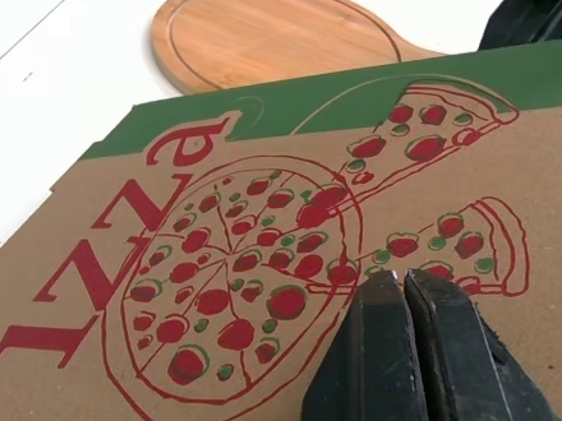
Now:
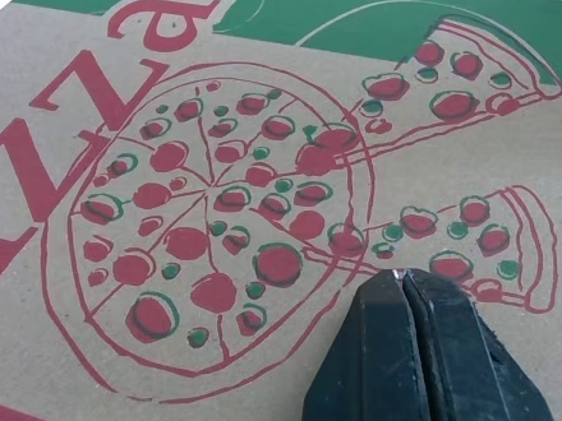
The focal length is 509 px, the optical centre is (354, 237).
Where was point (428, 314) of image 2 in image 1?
on the gripper
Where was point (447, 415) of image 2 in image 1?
on the gripper
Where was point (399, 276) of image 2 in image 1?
on the gripper
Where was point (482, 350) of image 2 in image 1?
on the gripper
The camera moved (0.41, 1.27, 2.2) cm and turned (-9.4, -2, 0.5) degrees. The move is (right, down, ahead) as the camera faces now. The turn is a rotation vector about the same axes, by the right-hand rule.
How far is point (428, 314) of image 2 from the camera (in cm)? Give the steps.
Match in image 1: it moves with the camera, so can't triangulate
Depth ≈ 7.4 cm
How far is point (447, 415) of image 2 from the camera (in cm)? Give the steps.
Match in image 1: it moves with the camera, so can't triangulate
Depth ≈ 5.9 cm
